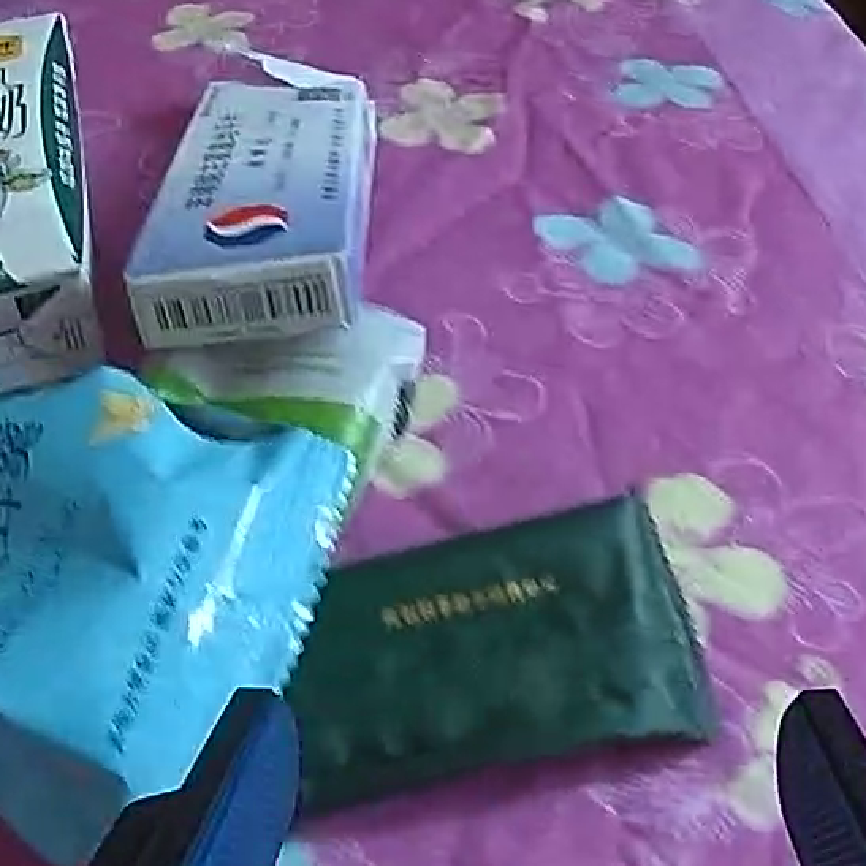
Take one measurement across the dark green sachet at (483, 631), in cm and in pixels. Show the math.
Real size: about 4.2 cm
Endpoints: (465, 533), (510, 766)
Size in the image = sqrt((510 - 465)^2 + (766 - 533)^2) = 237 px
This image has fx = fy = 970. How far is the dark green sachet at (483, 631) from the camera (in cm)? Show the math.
Distance from the camera = focal length * real size / size in the image = 970 * 4.2 / 237 = 17.2 cm
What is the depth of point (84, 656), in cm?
13.0
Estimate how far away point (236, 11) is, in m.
0.310
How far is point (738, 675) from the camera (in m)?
0.190
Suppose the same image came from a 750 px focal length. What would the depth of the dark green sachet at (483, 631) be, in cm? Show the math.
Distance from the camera = focal length * real size / size in the image = 750 * 4.2 / 237 = 13.3 cm
